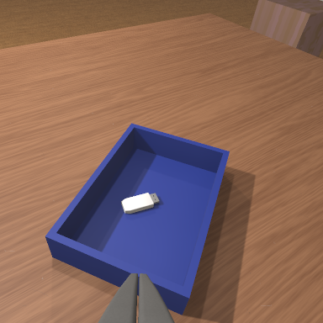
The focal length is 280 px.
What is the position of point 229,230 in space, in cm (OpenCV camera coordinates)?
(8.3, 8.4, 34.6)

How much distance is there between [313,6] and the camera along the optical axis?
2215 millimetres

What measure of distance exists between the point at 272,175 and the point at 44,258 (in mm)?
329

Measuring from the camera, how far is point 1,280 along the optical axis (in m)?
0.27

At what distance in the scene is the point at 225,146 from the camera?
0.46 metres

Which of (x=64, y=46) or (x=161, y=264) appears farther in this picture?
(x=64, y=46)

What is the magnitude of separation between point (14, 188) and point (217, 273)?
27.3cm

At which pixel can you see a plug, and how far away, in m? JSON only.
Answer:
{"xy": [139, 203], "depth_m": 0.349}

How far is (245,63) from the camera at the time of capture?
0.71 m

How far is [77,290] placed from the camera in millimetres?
274

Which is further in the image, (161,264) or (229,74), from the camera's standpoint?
(229,74)

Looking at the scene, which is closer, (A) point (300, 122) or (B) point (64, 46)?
(A) point (300, 122)

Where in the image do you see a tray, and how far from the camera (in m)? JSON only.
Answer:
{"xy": [150, 229], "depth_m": 0.331}

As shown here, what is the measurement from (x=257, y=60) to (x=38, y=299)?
70.7 cm

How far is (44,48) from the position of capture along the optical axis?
0.68m

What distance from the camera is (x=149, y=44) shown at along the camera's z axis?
29.45 inches

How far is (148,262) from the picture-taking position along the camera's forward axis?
302 millimetres

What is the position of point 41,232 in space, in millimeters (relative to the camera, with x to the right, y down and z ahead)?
(-139, 83, 316)

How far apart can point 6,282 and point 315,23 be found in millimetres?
2580
